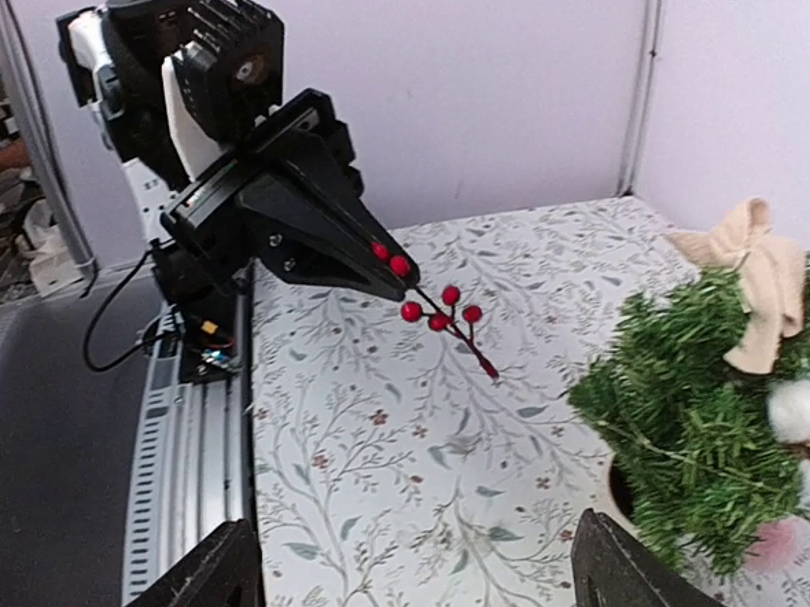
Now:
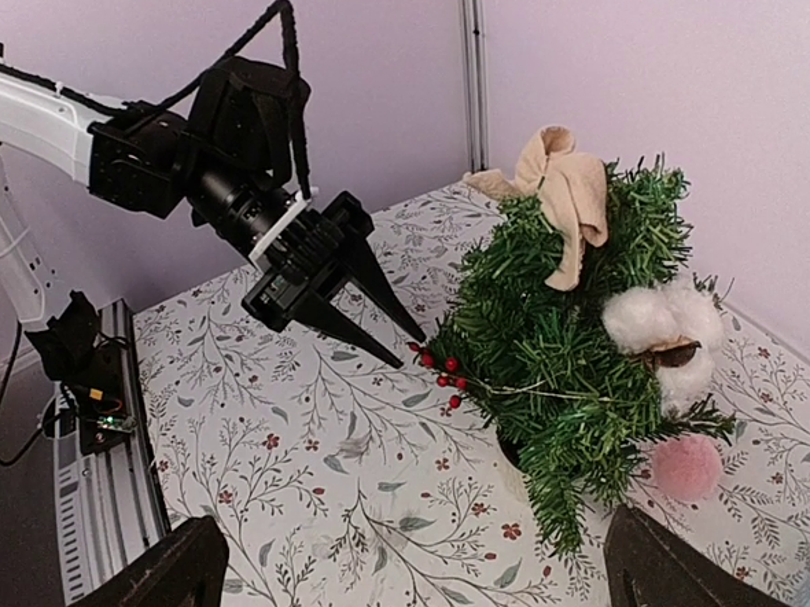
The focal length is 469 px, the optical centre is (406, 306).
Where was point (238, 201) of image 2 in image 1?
moved
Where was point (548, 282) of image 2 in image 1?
[728, 357]
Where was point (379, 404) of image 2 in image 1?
[494, 407]
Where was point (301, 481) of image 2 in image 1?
[401, 465]
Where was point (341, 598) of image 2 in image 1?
[412, 590]
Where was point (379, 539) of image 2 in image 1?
[465, 541]
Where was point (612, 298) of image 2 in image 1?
[782, 387]
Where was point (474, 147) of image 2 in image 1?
[626, 166]
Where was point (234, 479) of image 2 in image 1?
[332, 446]
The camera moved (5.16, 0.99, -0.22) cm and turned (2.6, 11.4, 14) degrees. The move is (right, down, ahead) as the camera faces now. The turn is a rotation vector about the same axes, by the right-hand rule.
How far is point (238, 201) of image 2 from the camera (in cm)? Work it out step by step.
Match in image 1: it moved, so can't triangulate
Depth ≈ 30.1 cm
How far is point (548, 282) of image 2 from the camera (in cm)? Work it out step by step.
Match in image 1: (728, 357)
Lens distortion: too large to triangulate
Depth ≈ 23.6 cm
